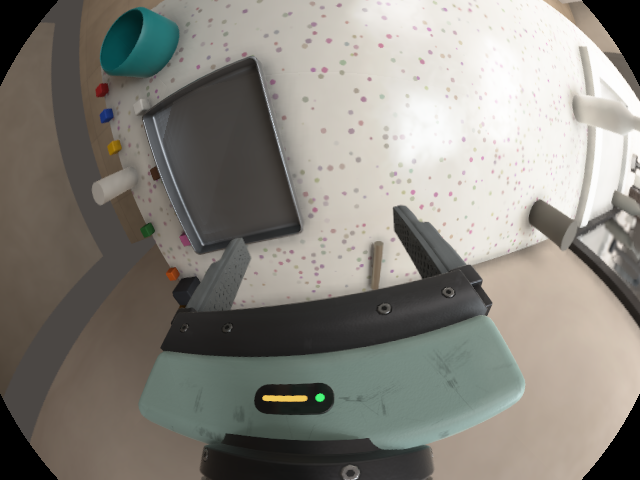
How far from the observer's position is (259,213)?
32.3cm

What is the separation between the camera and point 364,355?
0.046 meters

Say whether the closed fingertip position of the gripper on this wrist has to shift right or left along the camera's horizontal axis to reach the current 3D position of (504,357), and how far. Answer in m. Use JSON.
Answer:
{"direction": "right", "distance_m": 0.046}

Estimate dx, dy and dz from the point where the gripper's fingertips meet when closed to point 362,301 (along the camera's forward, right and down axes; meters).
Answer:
(-0.091, 0.015, 0.023)

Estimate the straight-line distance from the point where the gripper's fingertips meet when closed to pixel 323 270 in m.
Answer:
0.240

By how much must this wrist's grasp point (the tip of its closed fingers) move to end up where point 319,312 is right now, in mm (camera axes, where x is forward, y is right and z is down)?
(-91, 2, 26)

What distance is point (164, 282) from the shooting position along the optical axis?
61.3 centimetres

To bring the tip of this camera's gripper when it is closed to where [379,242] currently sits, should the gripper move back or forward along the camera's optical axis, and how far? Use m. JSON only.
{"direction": "forward", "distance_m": 0.197}

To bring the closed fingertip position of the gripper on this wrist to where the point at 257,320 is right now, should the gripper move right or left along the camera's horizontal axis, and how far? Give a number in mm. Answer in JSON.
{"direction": "left", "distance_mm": 18}

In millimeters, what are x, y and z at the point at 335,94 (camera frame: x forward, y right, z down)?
(239, 21, -193)

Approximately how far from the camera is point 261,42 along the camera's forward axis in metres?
0.194

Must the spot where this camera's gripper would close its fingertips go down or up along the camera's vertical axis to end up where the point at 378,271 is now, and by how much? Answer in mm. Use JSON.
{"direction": "down", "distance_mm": 61}

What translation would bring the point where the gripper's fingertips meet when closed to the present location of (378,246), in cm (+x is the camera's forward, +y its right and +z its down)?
(18.9, 9.8, 1.5)

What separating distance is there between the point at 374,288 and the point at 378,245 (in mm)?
96

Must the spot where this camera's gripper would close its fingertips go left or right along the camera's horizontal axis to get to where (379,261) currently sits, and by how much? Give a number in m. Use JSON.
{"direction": "right", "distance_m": 0.104}

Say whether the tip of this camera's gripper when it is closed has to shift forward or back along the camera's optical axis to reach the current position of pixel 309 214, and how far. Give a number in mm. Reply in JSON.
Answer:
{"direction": "forward", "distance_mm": 177}

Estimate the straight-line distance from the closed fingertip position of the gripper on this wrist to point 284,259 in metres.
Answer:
0.231

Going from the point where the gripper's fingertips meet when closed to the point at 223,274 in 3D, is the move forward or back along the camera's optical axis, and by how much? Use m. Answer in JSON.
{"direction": "back", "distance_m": 0.035}
